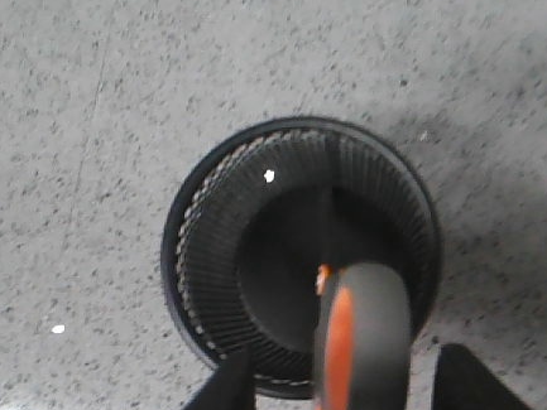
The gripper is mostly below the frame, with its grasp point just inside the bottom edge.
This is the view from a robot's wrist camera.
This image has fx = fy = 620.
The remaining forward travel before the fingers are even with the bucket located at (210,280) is 116 millimeters.
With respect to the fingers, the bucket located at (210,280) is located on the left.
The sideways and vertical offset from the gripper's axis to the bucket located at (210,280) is 51 millimeters to the left and 30 millimeters down.
